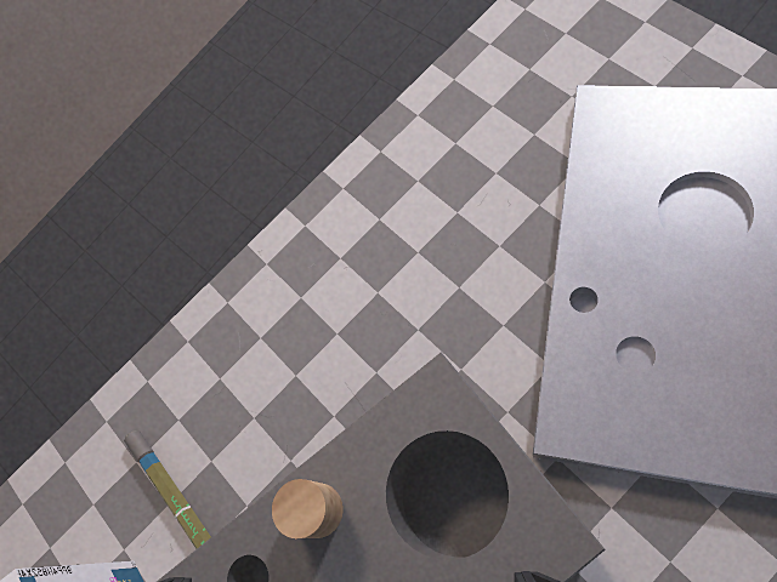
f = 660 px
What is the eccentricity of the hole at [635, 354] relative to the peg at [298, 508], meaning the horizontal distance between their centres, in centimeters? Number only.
12

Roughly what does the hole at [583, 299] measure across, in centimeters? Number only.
1

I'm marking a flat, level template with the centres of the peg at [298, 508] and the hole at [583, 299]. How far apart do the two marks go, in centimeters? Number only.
12

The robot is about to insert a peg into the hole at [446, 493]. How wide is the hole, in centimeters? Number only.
3

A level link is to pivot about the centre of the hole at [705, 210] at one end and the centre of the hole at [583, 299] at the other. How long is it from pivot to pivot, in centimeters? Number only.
6

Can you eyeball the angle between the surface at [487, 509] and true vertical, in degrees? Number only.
90

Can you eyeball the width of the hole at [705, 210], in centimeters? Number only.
4

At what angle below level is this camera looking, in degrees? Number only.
66

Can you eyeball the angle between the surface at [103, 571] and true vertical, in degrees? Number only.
0

